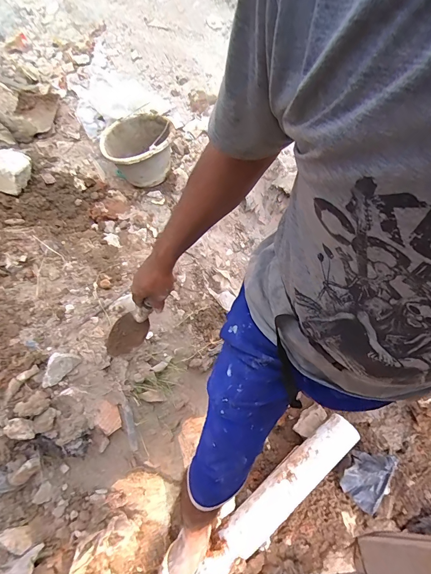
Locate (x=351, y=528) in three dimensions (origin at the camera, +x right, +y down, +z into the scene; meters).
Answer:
(0.456, 0.807, 1.090)

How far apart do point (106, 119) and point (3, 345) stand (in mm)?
881

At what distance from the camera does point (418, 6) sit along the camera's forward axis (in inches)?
5.78

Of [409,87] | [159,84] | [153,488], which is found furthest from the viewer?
[159,84]

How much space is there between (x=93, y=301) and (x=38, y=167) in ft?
1.811

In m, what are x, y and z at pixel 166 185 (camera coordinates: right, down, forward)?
(-0.175, -0.364, 1.163)

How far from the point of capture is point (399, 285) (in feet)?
0.849

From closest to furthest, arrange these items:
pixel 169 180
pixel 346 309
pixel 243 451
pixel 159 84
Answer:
pixel 346 309, pixel 243 451, pixel 169 180, pixel 159 84

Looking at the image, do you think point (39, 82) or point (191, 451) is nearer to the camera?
point (191, 451)

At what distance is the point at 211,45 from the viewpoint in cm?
150.1

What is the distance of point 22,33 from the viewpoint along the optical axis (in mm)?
1315

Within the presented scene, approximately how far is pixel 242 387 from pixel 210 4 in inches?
73.67

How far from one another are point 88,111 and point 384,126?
1299 mm

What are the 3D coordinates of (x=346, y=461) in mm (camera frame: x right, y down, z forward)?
(486, 647, 1207)

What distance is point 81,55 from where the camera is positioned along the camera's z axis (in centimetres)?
134.2

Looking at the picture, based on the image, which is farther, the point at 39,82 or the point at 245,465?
the point at 39,82

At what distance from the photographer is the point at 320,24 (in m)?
0.180

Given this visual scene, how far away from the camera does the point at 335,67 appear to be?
7.21 inches

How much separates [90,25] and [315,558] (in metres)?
2.280

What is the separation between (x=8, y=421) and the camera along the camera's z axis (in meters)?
0.718

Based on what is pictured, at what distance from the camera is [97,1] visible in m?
1.614

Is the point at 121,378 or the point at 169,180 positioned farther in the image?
the point at 169,180

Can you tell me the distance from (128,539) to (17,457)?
0.361 m
